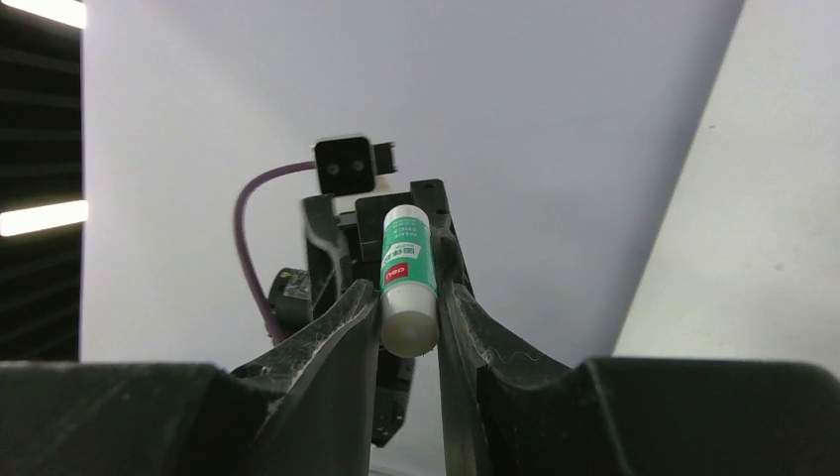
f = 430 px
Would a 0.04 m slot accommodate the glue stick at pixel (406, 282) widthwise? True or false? True
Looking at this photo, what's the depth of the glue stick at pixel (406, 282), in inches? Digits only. 5.2
